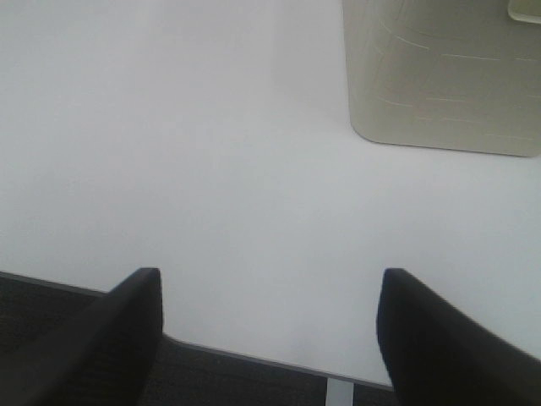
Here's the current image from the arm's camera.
Is the surface at (57, 147) set back farther from the camera than the surface at (453, 53)? yes
Estimate the real-world distance between the bin at (440, 85) and the surface at (265, 165). [millimeters] 144 mm
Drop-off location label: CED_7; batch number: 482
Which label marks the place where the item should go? CED_7
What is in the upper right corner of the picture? It is a beige-grey, container-like object with rounded corners, cut off by the edge of the photo.
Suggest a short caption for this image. Gripper over a nearly empty white table
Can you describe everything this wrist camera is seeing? A plain white tabletop fills most of the view, with a beige or grey container-like object with rounded corners partly visible at the top right. Two dark gripper fingers reach in from the bottom edge. Beyond the table's near edge there is a dark floor, with a pale strip that may be a table leg.
depth from camera for the bin at (440, 85)
[millimeters] 307 mm
